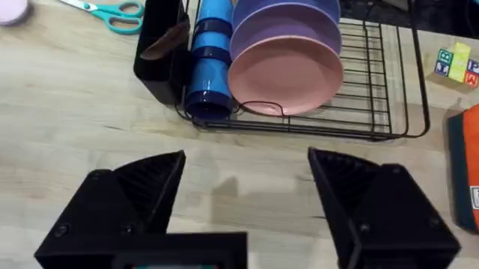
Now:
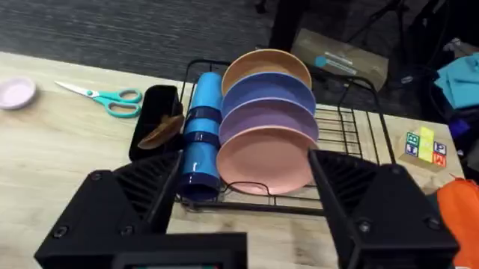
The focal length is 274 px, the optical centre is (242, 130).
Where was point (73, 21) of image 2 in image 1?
out of view
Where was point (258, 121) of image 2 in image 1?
[274, 33]
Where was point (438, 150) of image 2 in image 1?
[472, 69]
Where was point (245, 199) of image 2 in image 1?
[258, 119]
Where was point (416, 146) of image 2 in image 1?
[448, 65]
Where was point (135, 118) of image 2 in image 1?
[138, 34]
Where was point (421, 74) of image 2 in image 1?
out of view
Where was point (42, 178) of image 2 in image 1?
[51, 98]
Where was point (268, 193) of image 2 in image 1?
[282, 113]
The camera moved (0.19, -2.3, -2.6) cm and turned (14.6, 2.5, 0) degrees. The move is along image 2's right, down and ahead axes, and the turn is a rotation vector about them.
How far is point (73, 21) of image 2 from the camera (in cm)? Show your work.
Match in image 1: out of view, so can't triangulate
Estimated depth ≈ 203.3 cm
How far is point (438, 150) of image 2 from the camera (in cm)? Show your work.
Match in image 1: (472, 69)
Lens distortion: small
Corrected for the turn = (472, 69) rotated by (-14.6, -2.5, 0) degrees = (447, 141)
Shift in x = 447 - 438 = 9 px, too small to triangulate
Estimated depth ≈ 61.2 cm
